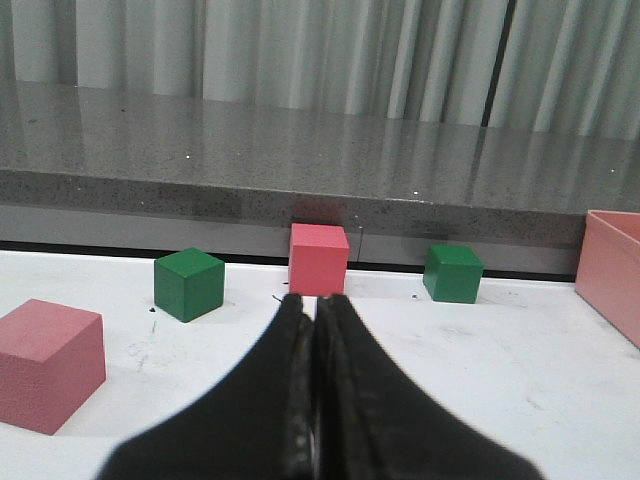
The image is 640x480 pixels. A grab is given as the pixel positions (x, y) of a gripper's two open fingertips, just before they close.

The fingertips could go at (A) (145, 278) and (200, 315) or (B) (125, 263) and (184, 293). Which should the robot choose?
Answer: A

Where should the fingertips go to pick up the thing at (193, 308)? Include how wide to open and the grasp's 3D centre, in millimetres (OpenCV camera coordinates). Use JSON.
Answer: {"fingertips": [[148, 285], [231, 288]], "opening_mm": 80, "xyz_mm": [-128, 68, 485]}

